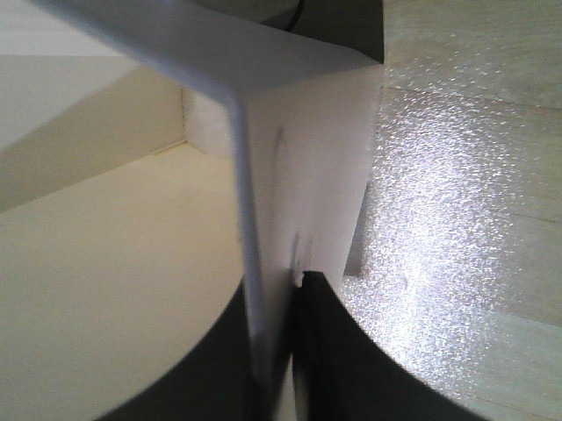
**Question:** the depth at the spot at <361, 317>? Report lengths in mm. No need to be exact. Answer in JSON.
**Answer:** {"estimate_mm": 628}

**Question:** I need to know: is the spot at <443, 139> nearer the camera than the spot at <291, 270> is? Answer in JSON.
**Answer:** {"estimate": false}

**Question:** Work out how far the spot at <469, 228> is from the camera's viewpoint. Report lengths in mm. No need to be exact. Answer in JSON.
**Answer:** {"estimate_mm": 565}

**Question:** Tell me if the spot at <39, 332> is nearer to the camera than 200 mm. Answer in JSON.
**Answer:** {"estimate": false}

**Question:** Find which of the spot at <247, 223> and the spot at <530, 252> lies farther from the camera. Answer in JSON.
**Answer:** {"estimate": "spot at <530, 252>"}

